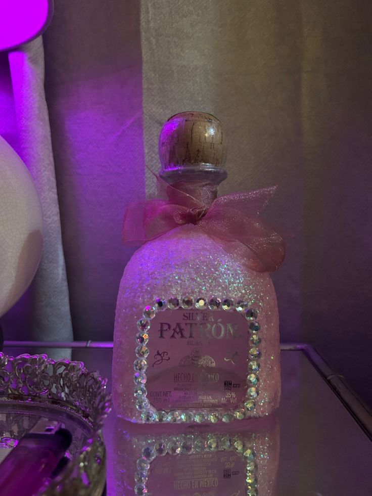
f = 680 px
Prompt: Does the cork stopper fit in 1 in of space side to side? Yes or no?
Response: No.

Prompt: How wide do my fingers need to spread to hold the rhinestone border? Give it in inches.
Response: About 3.9 in.

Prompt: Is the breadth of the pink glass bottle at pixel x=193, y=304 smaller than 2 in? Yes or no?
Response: No.

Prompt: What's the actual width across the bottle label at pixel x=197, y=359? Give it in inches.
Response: About 3.3 in.

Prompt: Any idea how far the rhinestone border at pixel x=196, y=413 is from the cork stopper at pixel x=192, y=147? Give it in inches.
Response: About 7.2 in.

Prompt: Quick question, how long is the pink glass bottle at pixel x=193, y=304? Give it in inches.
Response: About 8.4 in.

